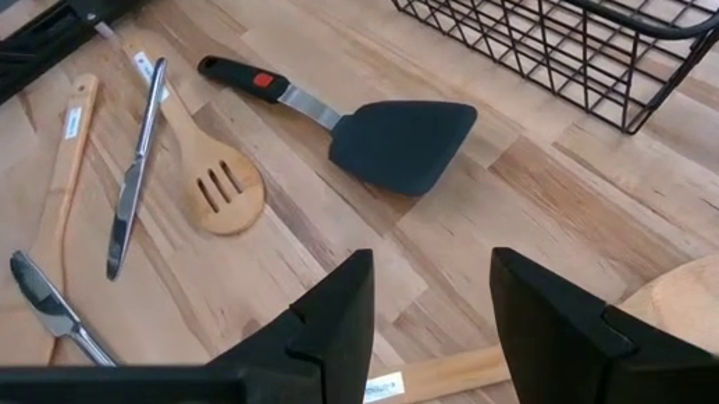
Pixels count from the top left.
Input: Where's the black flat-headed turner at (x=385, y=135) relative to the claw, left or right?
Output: Left.
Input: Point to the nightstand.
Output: Not in this picture.
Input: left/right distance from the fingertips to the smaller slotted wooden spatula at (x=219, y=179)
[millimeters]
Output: Left 157 millimeters.
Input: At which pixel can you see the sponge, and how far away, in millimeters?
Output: Not found.
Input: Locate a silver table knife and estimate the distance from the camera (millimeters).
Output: (x=132, y=174), 397 millimeters
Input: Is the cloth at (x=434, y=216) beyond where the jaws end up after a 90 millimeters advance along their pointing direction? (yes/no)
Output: Not in this picture.
